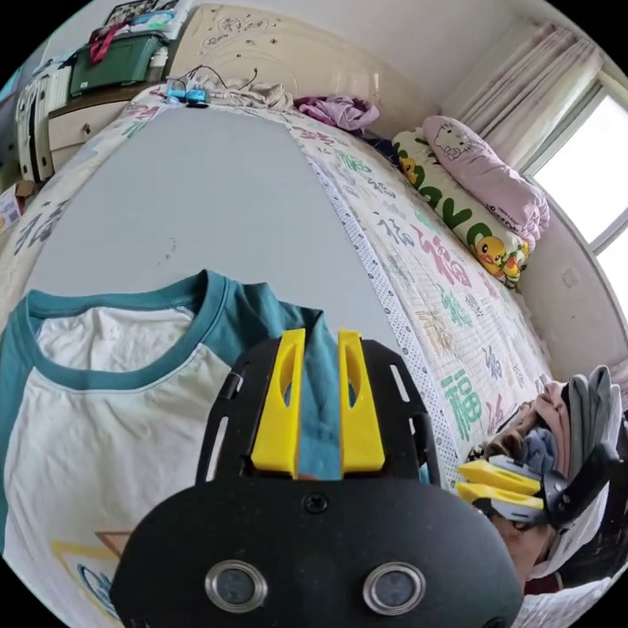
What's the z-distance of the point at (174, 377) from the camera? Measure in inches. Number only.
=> 6.3
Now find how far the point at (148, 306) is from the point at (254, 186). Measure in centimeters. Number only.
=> 30.1
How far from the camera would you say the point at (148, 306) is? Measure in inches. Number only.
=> 7.0
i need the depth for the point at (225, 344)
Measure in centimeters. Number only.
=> 19.3
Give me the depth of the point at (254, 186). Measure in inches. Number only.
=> 14.5
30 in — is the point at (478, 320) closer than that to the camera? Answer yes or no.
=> yes
